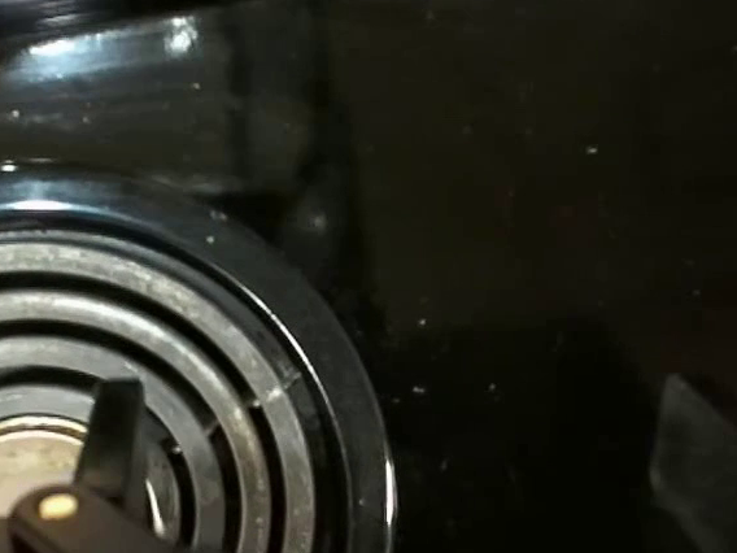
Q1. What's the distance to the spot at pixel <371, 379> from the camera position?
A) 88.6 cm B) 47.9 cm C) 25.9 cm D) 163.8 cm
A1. C

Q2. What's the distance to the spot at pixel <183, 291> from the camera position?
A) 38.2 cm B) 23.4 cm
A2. B

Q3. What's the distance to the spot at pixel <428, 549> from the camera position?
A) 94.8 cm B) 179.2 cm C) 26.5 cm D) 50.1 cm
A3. C

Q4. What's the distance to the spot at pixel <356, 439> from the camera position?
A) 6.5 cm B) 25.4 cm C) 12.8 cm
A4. B

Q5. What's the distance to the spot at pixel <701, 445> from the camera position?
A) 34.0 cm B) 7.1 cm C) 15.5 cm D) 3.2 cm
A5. C

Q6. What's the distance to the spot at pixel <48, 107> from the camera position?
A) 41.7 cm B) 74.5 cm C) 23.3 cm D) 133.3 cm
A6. C

